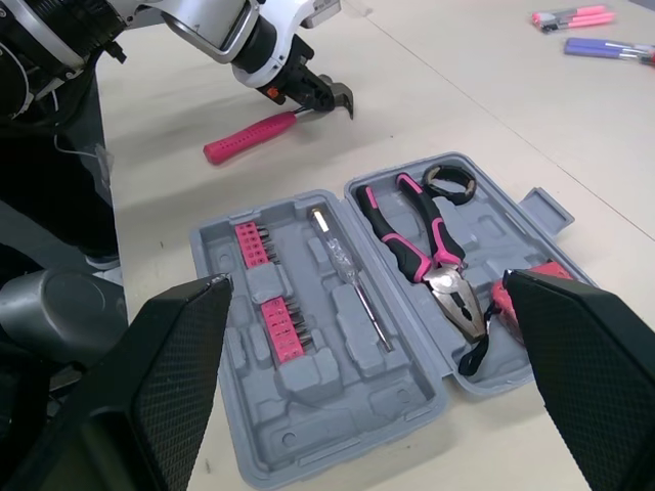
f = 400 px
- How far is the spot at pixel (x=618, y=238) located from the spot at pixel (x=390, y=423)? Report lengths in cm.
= 24.7
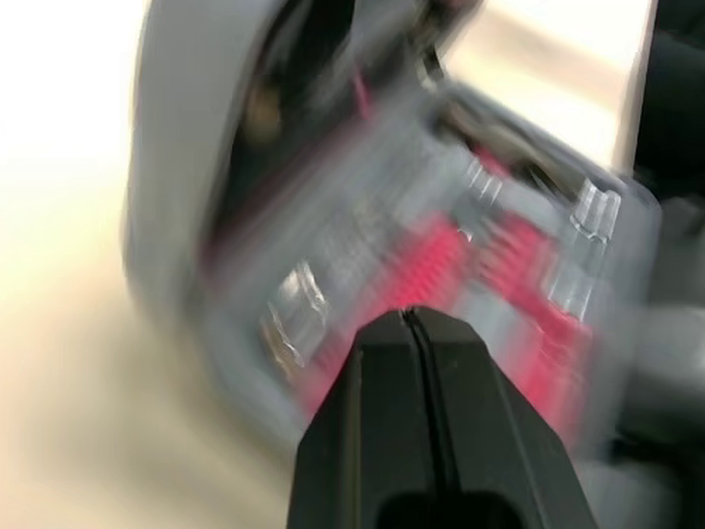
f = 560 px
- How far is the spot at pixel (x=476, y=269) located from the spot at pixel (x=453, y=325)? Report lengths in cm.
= 12.0
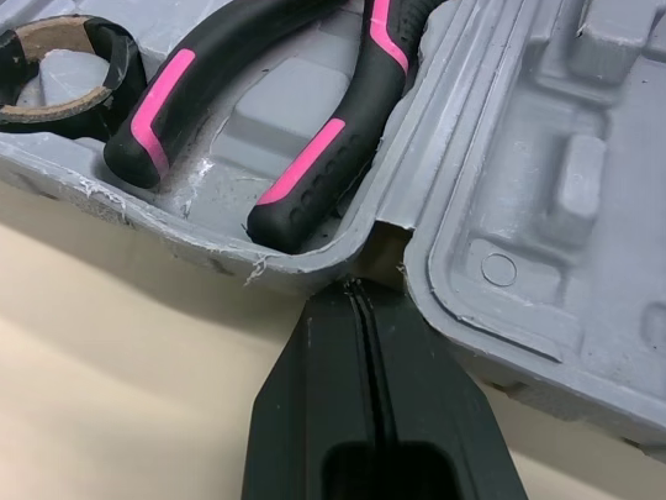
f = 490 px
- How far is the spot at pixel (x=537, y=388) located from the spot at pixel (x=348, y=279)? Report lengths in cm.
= 3.8
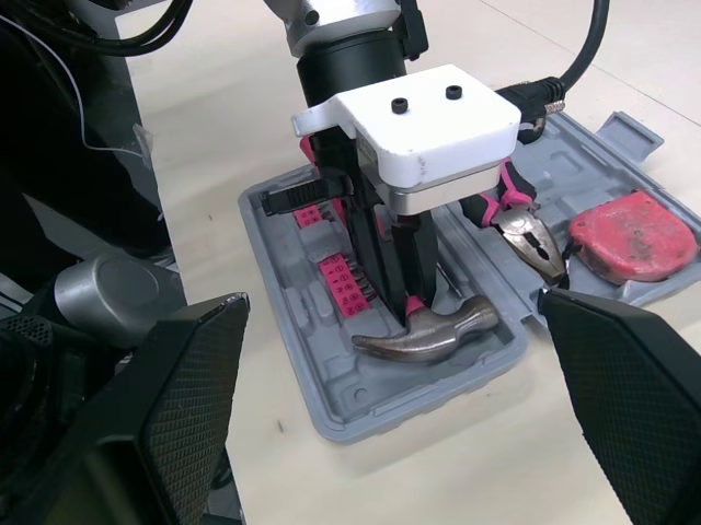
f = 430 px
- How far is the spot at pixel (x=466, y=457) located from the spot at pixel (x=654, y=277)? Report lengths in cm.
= 13.9
